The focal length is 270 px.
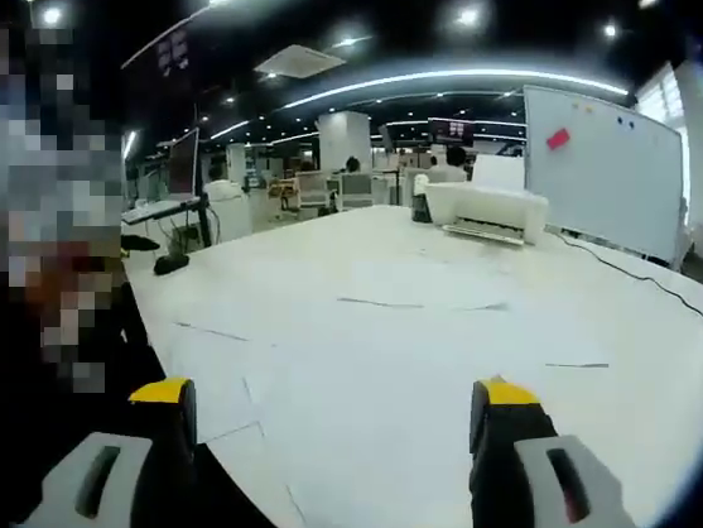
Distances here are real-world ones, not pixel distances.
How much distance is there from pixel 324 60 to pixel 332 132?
2511 mm

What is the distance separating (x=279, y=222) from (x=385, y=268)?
13.125 ft

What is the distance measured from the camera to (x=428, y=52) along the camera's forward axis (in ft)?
9.05

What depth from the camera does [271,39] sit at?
2288 mm

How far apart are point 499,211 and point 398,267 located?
46.0 centimetres

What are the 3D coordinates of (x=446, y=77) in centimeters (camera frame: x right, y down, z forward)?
(173.3, -326.7, 362.9)

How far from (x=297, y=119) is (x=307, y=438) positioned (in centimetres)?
594.2

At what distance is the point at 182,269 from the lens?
1.817 feet

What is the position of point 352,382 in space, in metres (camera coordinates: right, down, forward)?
(0.003, 0.120, 0.252)

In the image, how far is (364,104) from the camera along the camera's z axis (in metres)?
5.17

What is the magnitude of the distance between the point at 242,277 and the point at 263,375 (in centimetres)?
29.4

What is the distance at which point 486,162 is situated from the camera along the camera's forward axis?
3.151 feet

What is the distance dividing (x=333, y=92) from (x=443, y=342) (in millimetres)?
5248

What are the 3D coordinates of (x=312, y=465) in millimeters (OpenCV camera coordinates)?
(-27, 156, 160)

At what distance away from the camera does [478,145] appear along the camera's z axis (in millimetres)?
4970

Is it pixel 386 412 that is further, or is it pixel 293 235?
pixel 293 235

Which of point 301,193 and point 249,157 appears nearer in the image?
point 301,193

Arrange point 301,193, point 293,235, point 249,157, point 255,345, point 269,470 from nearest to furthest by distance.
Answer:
point 269,470 → point 255,345 → point 293,235 → point 301,193 → point 249,157

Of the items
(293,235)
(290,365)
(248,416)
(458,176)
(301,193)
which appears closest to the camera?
(248,416)

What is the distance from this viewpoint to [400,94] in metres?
4.65

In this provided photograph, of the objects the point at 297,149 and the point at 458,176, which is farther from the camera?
the point at 297,149

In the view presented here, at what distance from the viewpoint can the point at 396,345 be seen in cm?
30.9

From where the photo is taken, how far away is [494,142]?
15.998 feet
